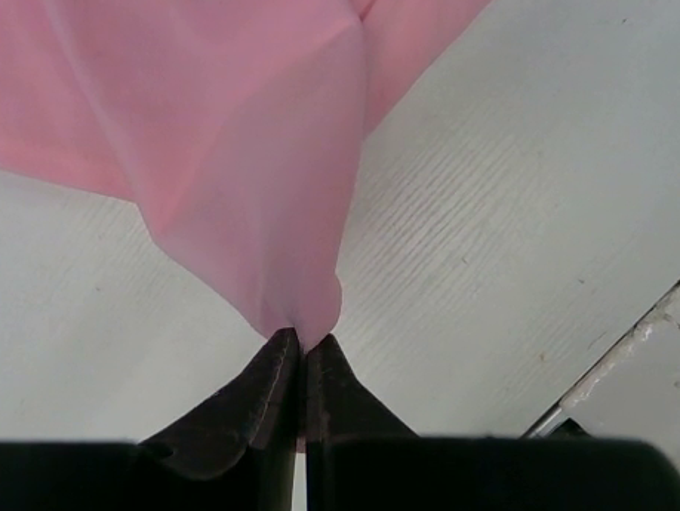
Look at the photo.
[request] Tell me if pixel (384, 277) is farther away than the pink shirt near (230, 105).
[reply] yep
